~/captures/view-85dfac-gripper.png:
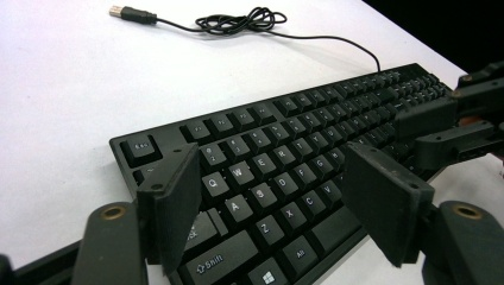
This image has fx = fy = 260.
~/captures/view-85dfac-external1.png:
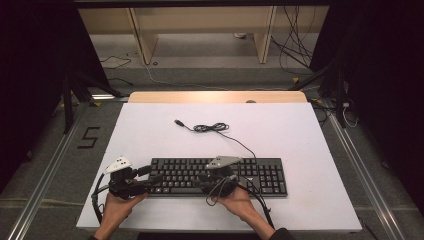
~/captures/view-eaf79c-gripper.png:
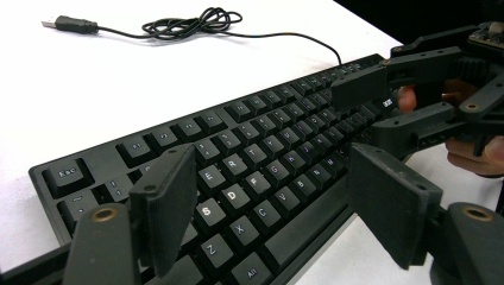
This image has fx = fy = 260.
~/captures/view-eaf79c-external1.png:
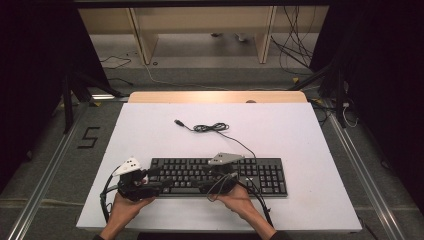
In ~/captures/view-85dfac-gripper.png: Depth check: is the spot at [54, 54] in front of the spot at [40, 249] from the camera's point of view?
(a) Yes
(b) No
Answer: b
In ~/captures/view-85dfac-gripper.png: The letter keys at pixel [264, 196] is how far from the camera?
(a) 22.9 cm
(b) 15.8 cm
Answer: b
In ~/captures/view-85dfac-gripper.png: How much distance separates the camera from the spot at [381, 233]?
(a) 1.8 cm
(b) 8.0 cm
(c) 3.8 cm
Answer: b
